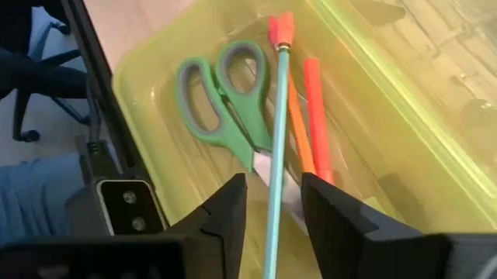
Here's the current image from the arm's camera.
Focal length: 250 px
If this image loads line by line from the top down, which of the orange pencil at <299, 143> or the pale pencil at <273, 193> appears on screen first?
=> the orange pencil
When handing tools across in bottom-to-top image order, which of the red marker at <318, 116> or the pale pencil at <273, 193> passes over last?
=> the red marker
